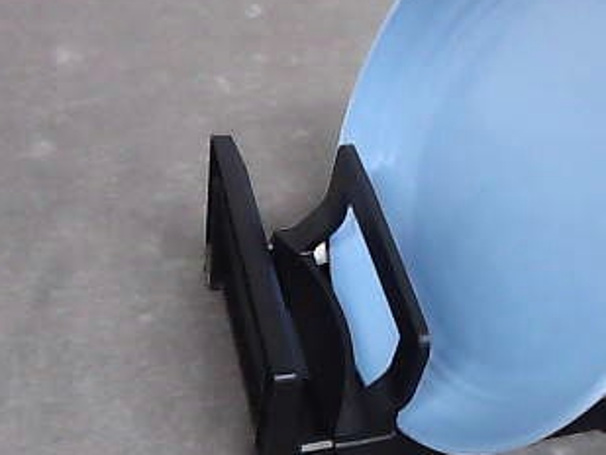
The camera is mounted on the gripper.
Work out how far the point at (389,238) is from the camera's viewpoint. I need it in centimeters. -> 34
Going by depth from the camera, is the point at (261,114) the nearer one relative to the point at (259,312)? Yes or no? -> no
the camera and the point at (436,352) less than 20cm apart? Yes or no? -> no
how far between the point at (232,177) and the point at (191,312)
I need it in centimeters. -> 8
